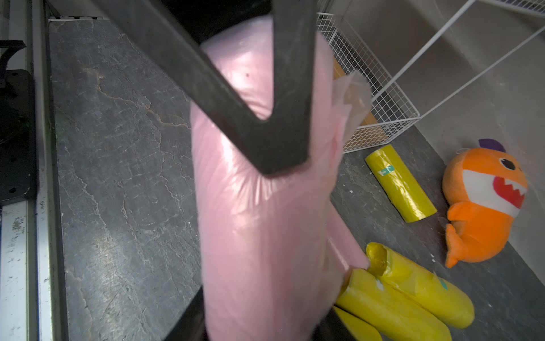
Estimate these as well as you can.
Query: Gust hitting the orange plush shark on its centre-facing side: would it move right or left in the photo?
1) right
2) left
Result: 1)
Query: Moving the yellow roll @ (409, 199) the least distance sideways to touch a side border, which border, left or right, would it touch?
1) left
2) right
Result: 2)
